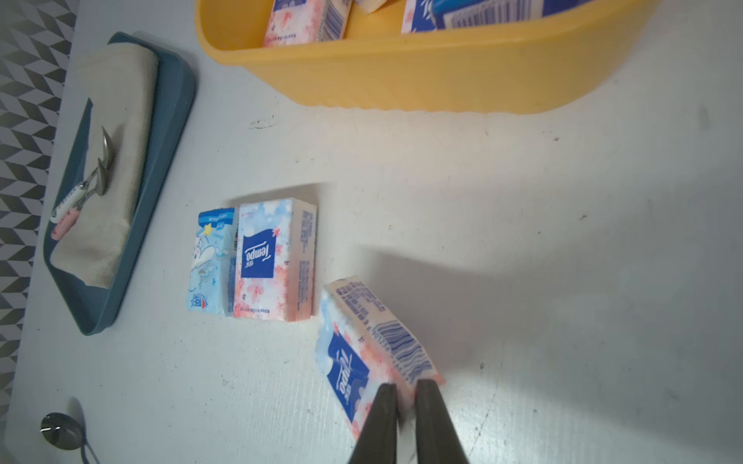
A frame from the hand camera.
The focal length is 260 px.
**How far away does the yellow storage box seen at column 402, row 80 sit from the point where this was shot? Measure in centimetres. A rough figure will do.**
Estimated at 13 cm.

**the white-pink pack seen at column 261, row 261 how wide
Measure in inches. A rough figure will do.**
2 in, roughly.

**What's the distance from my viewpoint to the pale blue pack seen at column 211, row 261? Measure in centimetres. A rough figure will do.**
Maybe 18 cm.

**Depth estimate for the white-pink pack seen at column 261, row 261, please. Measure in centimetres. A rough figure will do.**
Around 17 cm.

